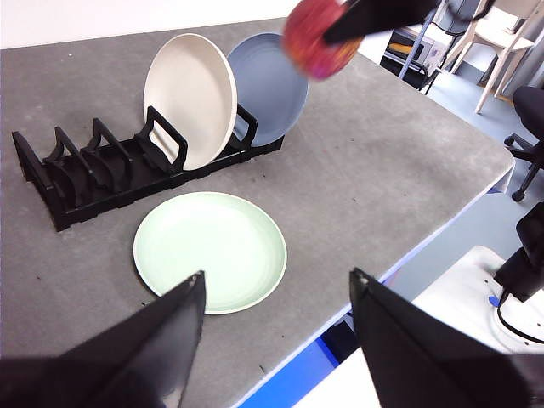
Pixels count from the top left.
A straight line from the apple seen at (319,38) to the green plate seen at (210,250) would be 32.5 cm long.
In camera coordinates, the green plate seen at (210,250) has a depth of 52.9 cm.
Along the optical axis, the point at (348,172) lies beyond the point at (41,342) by 32.2 cm.
